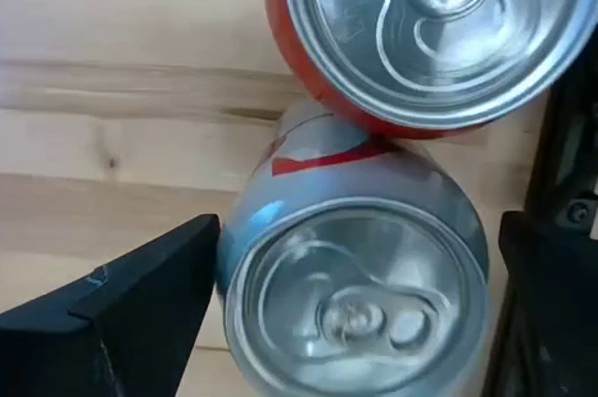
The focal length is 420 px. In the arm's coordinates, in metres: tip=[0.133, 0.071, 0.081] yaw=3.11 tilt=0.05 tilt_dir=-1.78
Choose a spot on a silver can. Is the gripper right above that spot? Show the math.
Silver can: pixel (353, 288)
Where the gripper would land: (370, 236)
Gap right in the picture: about -0.006 m
Gap up in the picture: about 0.003 m
Picture right, in the arm's axes = (cos(yaw), sin(yaw)) = (cos(3.11), sin(3.11)) = (-1.000, 0.032)
Picture up, in the arm's axes = (-sin(yaw), cos(yaw)) = (-0.032, -1.000)
Move = gap right * picture right + gap up * picture up = -0.006 * (-1.000, 0.032) + 0.003 * (-0.032, -1.000) = (0.006, -0.003) m
Goal = tip + move = (0.133, 0.071) + (0.006, -0.003) = (0.139, 0.068) m
Distance to move = sqrt(0.006^2 + (-0.003)^2) = 0.007 m
Lined up (within 0.02 m)? 0.007 < 0.02, so yes
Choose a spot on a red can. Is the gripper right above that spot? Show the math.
Red can: pixel (438, 24)
Where the gripper would land: (370, 236)
Gap right in the picture: about 0.007 m
Gap up in the picture: about 0.052 m
Picture right, in the arm's axes = (cos(yaw), sin(yaw)) = (cos(3.11), sin(3.11)) = (-1.000, 0.032)
Picture up, in the arm's axes = (-sin(yaw), cos(yaw)) = (-0.032, -1.000)
Move = gap right * picture right + gap up * picture up = 0.007 * (-1.000, 0.032) + 0.052 * (-0.032, -1.000) = (-0.009, -0.052) m
Goal = tip + move = (0.133, 0.071) + (-0.009, -0.052) = (0.124, 0.019) m
Distance to move = sqrt((-0.009)^2 + (-0.052)^2) = 0.053 m
Lined up (within 0.02 m)? 0.053 >= 0.02, so no
